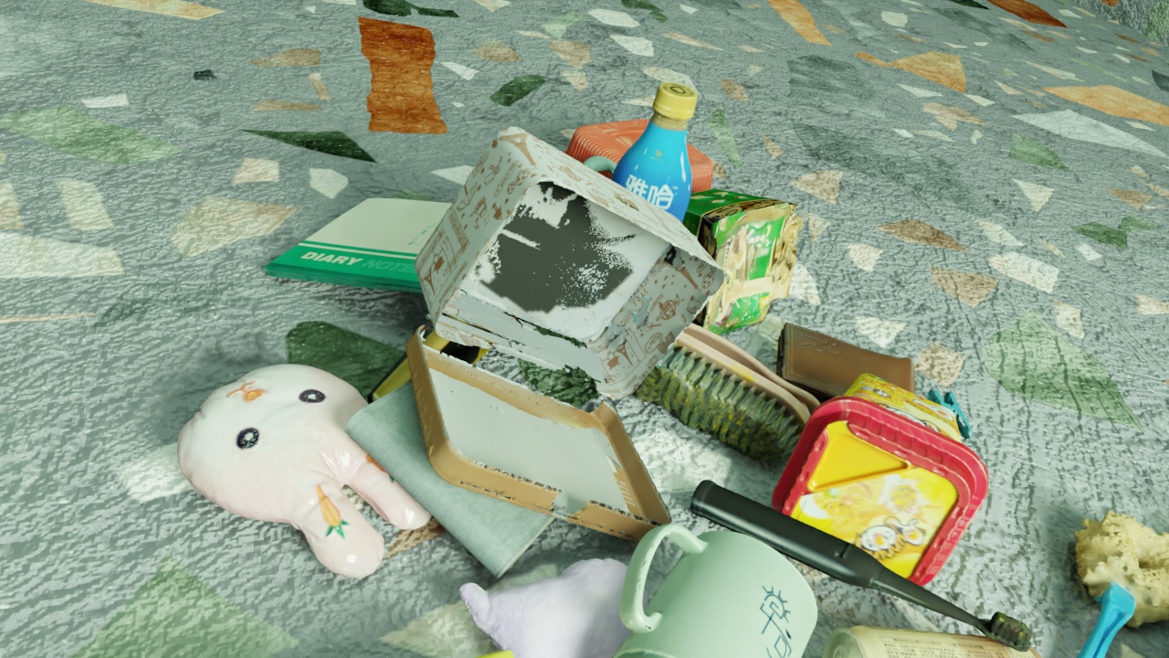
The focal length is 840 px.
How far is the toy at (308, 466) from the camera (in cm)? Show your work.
Edges: (206, 398), (425, 525)
Actual size parallel to the image plane ≈ 15.8 cm
Apparent size = √((425 − 206)² + (525 − 398)²) = 253 px
Depth = focal length × actual size ÷ apparent size = 840 × 15.8 ÷ 253 = 52.5 cm
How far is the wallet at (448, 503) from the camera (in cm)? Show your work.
Edges: (371, 402), (525, 550)
Actual size parallel to the image plane ≈ 13.6 cm
Apparent size = √((525 − 371)² + (550 − 402)²) = 214 px
Depth = focal length × actual size ÷ apparent size = 840 × 13.6 ÷ 214 = 53.4 cm
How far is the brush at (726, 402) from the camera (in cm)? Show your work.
Edges: (663, 357), (799, 436)
Actual size parallel to the image plane ≈ 12.2 cm
Apparent size = √((799 − 663)² + (436 − 357)²) = 157 px
Depth = focal length × actual size ÷ apparent size = 840 × 12.2 ÷ 157 = 65.3 cm
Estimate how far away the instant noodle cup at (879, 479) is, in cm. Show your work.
Edges: (807, 421), (976, 510)
Actual size parallel to the image plane ≈ 13.4 cm
Apparent size = √((976 − 807)² + (510 − 421)²) = 191 px
Depth = focal length × actual size ÷ apparent size = 840 × 13.4 ÷ 191 = 58.9 cm
